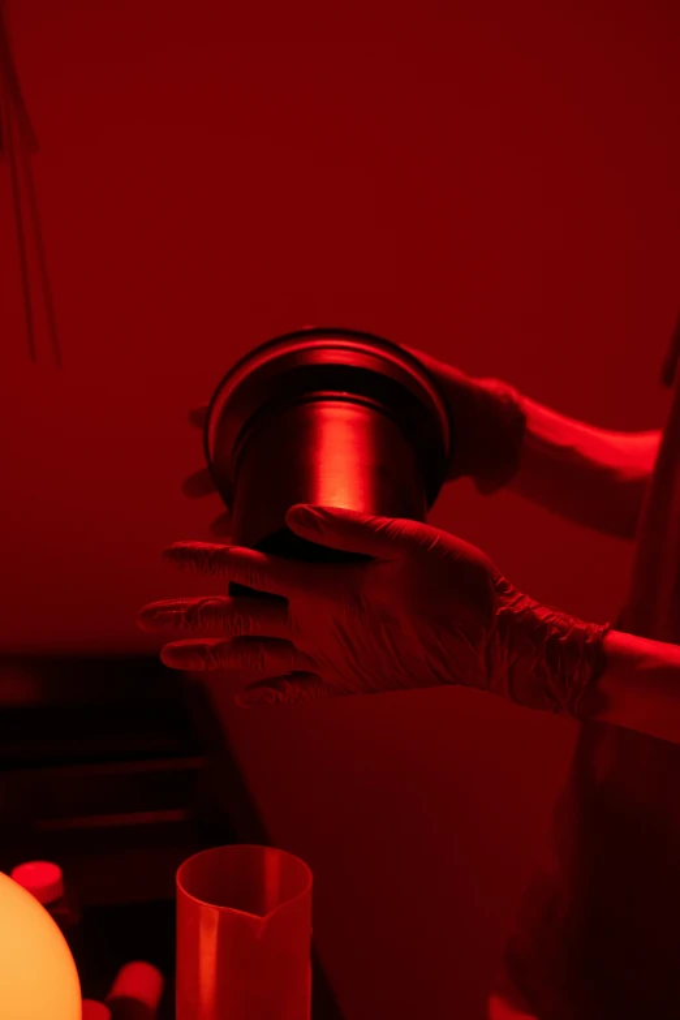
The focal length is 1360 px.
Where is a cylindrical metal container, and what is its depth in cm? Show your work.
Position in the image: (325, 435)
Endpoints: (210, 469), (442, 401)
Span in the image = √((442 − 210)² + (469 − 401)²) = 242 px
Real span ≈ 12.2 cm
Distance from the camera = focal length × real span / span in the image = 1360 × 12.2 / 242 = 68.6 cm
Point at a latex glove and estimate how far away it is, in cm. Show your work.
Position in the image: (378, 619)
Endpoints: (147, 607), (601, 642)
Span in the image = √((601 − 147)² + (642 − 607)²) = 455 px
Real span ≈ 22.7 cm
Distance from the camera = focal length × real span / span in the image = 1360 × 22.7 / 455 = 67.9 cm
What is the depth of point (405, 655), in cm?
68.9
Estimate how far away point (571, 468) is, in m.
0.942
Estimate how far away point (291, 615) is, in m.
0.670
